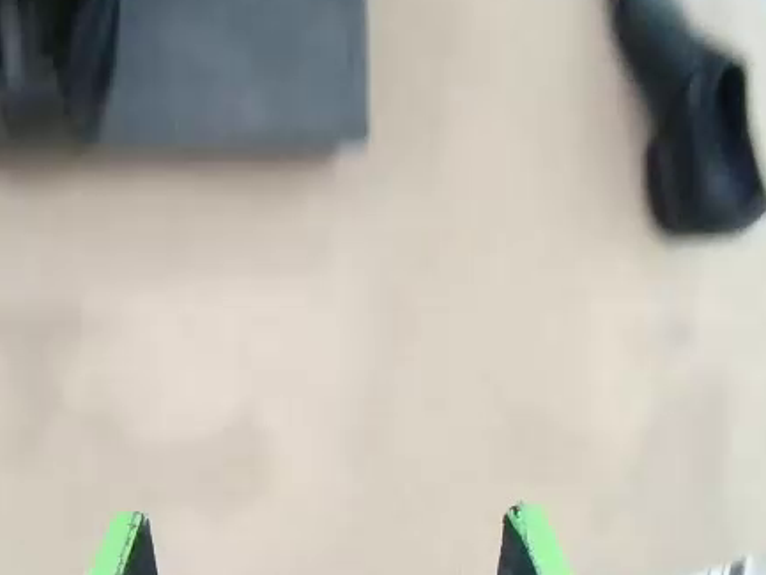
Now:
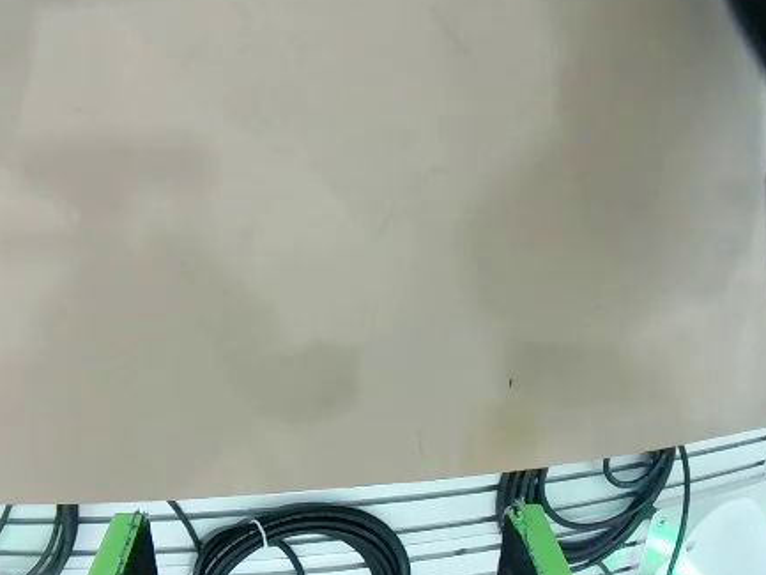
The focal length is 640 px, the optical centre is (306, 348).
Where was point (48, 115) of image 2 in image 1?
[94, 365]
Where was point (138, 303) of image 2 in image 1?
[166, 517]
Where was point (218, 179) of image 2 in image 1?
[229, 422]
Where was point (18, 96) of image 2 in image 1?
[69, 347]
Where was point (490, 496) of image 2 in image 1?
out of view
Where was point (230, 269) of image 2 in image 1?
[239, 492]
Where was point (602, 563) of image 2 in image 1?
out of view
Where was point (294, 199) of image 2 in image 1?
[288, 436]
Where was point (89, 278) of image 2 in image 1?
[126, 497]
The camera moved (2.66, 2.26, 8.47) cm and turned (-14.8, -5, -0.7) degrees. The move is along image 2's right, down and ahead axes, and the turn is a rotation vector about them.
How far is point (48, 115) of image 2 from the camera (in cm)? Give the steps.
In image 1: (94, 365)
Lens distortion: too large to triangulate
Depth ≈ 25.1 cm
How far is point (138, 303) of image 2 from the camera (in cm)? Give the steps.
In image 1: (166, 517)
Lens distortion: small
Without the rotation = (166, 517) rotated by (14.8, 5, 0.7) degrees = (226, 345)
Parallax in x = 226 - 138 = 88 px
Pixels from centre = 226 - 306 = -80 px
Depth = (focal length * move right - pixels from centre * move ahead) / parallax = (640 * 2.66 - (-80) * 8.47) / 88 = (1702.4 - (-677.6)) / 88 = 2380 / 88 = 27.0 cm
